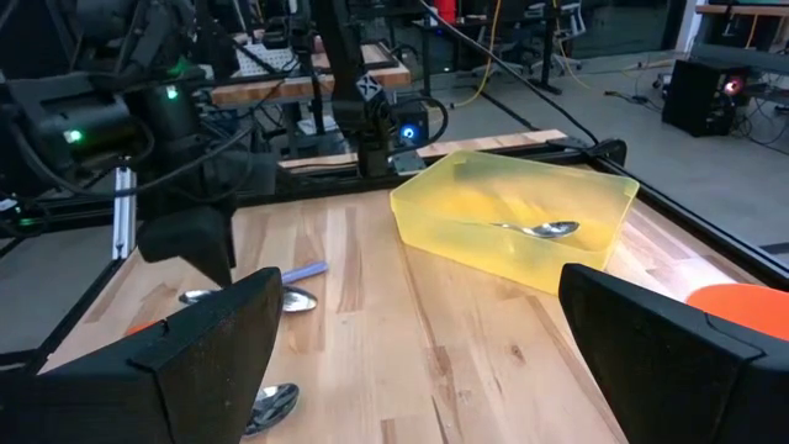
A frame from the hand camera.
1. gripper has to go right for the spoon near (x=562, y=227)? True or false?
true
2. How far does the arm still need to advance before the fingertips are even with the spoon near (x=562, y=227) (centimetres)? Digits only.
36.2
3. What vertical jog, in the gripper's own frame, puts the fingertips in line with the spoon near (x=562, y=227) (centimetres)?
12.4 down
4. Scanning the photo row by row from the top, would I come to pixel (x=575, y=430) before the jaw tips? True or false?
false
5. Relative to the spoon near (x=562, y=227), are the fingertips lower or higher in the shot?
lower
